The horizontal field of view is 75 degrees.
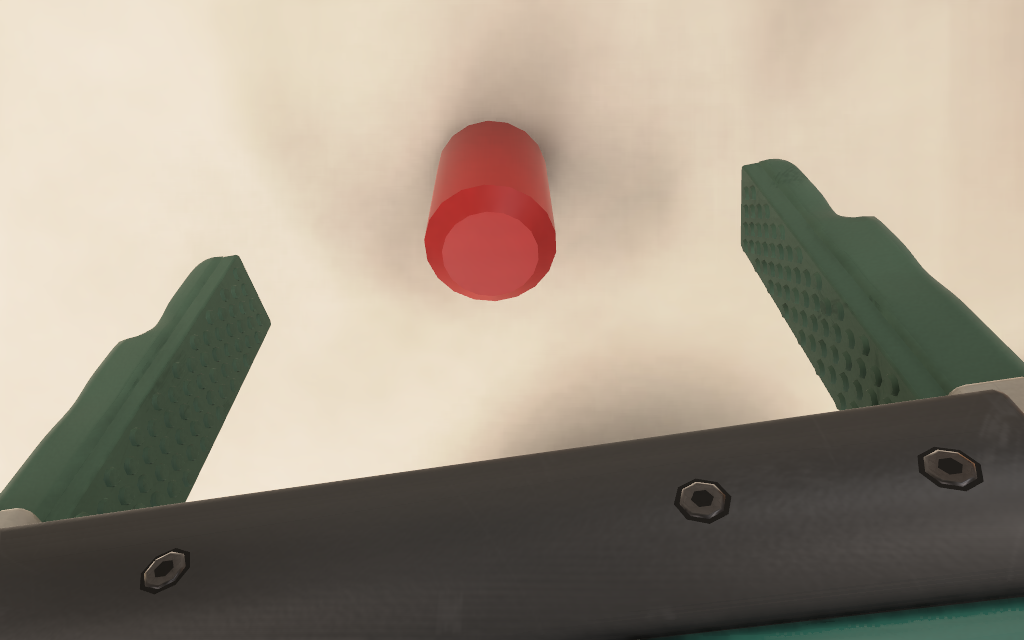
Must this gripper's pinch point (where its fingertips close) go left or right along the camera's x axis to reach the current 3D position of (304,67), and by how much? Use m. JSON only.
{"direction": "left", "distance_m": 0.044}

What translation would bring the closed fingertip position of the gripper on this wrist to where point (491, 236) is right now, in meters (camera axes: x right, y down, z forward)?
(0.001, -0.001, -0.015)

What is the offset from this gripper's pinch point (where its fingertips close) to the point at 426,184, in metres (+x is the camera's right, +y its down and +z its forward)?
(-0.017, -0.019, 0.023)

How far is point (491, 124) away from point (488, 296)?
4.6 cm

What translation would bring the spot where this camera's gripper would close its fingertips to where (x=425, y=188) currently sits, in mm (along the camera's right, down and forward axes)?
(-18, -18, 24)

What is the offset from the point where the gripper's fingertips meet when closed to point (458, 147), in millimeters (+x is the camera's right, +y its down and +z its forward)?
(-8, -24, 5)

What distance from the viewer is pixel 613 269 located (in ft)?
0.625

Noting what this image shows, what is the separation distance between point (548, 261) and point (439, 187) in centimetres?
2.9

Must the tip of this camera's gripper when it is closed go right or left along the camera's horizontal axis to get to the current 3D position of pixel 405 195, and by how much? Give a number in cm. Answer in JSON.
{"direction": "left", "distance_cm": 2.3}

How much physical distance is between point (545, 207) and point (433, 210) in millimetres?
23

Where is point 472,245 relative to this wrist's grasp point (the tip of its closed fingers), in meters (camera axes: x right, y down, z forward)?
(-0.003, 0.001, -0.014)

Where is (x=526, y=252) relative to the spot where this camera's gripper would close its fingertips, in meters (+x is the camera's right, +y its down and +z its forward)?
(0.008, 0.002, -0.013)

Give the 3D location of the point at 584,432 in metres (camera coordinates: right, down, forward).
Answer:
(0.025, 0.038, 0.227)

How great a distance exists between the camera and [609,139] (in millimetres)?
169

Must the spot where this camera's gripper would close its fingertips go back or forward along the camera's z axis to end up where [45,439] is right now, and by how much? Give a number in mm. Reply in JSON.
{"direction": "back", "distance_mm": 45}

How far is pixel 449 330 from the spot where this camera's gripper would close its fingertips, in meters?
0.055

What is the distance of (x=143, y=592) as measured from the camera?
6.2 centimetres

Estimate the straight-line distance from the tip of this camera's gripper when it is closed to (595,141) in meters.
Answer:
0.042

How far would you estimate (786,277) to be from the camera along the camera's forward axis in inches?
4.75

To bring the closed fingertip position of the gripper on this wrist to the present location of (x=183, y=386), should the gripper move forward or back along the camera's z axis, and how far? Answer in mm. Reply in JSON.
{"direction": "back", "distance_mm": 29}
